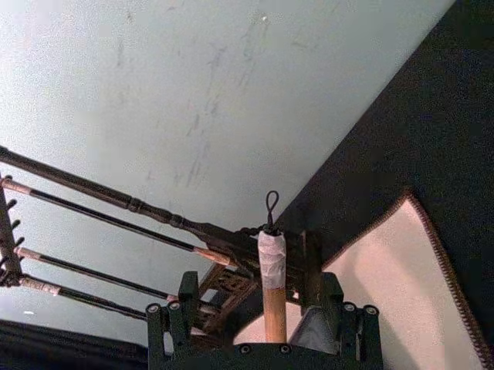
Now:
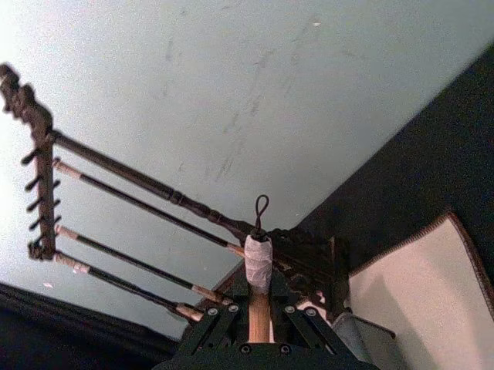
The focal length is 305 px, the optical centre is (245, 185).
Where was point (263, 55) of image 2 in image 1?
[215, 53]
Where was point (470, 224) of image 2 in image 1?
[427, 203]
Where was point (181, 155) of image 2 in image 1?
[147, 163]
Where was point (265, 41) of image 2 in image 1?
[216, 39]
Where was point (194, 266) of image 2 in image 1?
[176, 275]
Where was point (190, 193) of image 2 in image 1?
[162, 200]
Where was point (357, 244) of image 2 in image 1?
[328, 236]
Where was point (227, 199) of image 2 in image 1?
[199, 203]
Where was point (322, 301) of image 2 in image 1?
[295, 296]
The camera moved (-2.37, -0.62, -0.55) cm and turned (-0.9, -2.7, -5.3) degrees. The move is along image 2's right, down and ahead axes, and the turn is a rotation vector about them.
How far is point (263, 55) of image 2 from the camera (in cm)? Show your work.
Match in image 1: (215, 53)
Lens distortion: small
Without the rotation = (215, 53) rotated by (0.9, 2.7, 5.3) degrees = (242, 46)
Disparity in x = 242 - 263 = -21 px
Pixels from centre = 242 - 245 = -3 px
Depth = (focal length * move right - pixels from centre * move ahead) / disparity = (305 * (-2.37) - (-3) * (-0.55)) / (-21) = (-722.85 - 1.65) / (-21) = -724.5 / (-21) = 34.5 cm
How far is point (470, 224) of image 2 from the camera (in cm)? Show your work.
Match in image 1: (427, 203)
Lens distortion: small
Without the rotation = (427, 203) rotated by (0.9, 2.7, 5.3) degrees = (444, 217)
Disparity in x = 444 - 470 = -26 px
Pixels from centre = 444 - 245 = 199 px
Depth = (focal length * move right - pixels from centre * move ahead) / disparity = (305 * (-2.37) - 199 * (-0.55)) / (-26) = (-722.85 - (-109.45)) / (-26) = -613.4 / (-26) = 23.6 cm
